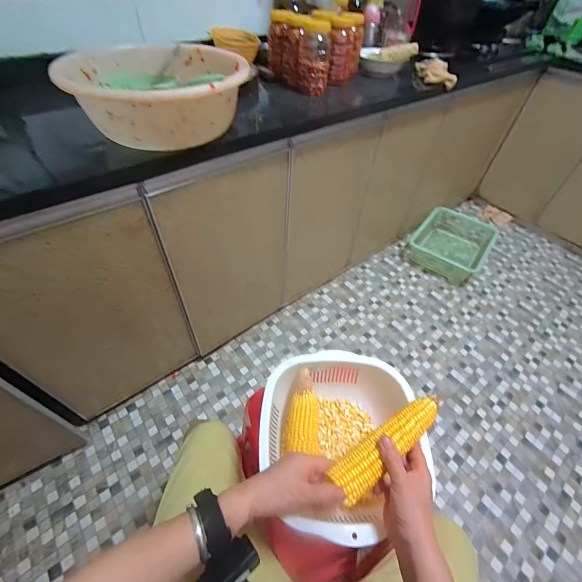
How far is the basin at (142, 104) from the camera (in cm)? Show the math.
Edges: (48, 76), (251, 69)
True span: about 40.9 cm
Span in the image = sqrt((251 - 48)^2 + (76 - 69)^2) = 203 px
Focal length: about 300 px
Depth = focal length * true span / span in the image = 300 * 40.9 / 203 = 60.4 cm
